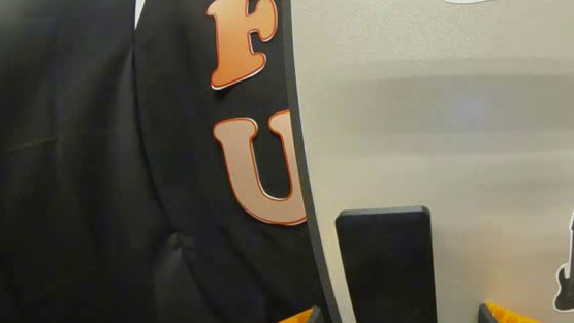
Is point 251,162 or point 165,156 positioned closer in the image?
point 251,162

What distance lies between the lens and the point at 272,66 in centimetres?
71.9

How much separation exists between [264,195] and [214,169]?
0.170 meters

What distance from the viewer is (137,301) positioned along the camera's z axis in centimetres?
81.0

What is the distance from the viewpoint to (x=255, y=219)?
812mm

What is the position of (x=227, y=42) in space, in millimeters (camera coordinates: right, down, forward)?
(-166, -328, 789)

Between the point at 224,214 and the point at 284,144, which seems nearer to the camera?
the point at 284,144

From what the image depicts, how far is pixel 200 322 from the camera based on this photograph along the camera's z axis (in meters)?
0.871

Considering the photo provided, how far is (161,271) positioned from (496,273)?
3.038ft

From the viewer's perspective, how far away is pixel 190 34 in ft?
2.838

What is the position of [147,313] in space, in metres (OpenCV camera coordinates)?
(-0.437, 0.461, 0.811)

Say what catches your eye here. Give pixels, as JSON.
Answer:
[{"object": "black upright handle", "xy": [388, 310]}, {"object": "shoe cabinet door", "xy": [539, 117]}]

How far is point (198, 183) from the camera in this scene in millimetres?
894

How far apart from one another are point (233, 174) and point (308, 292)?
36.8 cm

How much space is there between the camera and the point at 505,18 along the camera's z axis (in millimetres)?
101

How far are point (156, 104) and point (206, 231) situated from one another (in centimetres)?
42.3

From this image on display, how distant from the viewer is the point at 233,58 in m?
0.778
